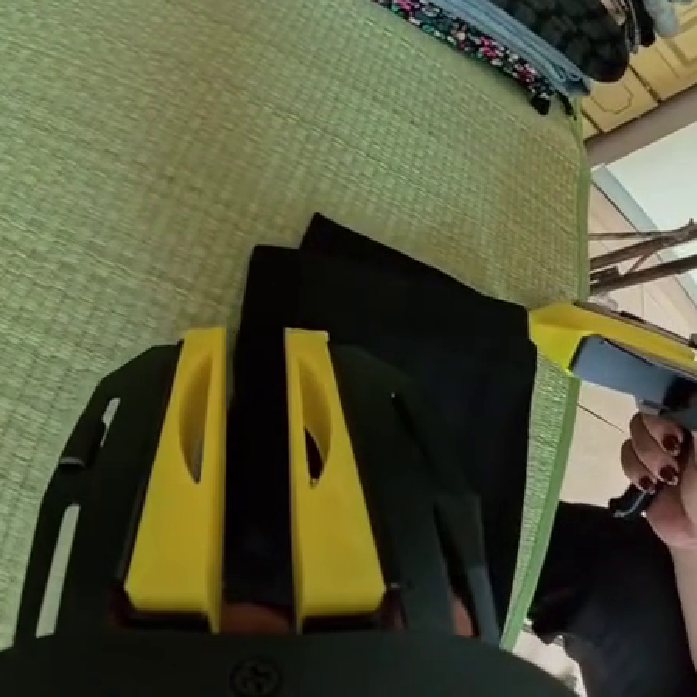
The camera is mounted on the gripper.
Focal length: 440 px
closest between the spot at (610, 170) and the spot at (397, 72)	spot at (397, 72)
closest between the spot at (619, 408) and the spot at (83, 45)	spot at (83, 45)
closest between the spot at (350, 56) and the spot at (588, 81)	spot at (350, 56)
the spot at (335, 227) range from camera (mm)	267
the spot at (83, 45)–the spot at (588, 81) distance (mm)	434
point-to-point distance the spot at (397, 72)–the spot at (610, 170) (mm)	2030
